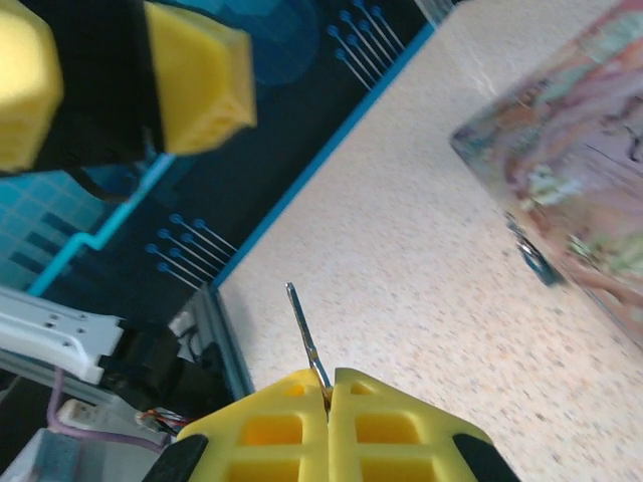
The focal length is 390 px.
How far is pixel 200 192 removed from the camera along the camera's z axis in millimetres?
748

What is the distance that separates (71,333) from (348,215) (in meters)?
0.362

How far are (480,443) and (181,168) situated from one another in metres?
0.741

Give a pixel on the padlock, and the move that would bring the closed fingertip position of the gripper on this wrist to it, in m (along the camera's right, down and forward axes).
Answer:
(532, 259), offset (0.140, -0.025, 0.170)

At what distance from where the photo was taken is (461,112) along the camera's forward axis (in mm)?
512

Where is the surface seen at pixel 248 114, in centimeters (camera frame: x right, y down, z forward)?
(-2.7, -4.7, 14.2)

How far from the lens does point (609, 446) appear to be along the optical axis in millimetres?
215

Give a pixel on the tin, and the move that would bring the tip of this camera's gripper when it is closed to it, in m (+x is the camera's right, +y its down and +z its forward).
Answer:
(568,171), offset (0.147, -0.079, 0.143)

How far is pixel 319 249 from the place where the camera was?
22.06 inches

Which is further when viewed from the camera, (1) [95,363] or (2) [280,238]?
(2) [280,238]

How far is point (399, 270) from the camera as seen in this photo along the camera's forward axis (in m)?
0.419

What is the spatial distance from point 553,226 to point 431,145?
32.1 cm

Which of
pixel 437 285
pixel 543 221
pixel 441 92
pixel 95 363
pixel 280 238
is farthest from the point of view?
pixel 280 238

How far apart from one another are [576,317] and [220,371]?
1.421 feet

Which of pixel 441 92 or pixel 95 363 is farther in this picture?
pixel 441 92

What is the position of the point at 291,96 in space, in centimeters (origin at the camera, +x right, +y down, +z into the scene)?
(-6.0, -28.7, 75.9)

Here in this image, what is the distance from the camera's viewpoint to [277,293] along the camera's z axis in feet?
1.869

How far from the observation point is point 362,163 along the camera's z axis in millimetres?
627

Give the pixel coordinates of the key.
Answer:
(304, 330)

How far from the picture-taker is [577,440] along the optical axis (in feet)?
0.742
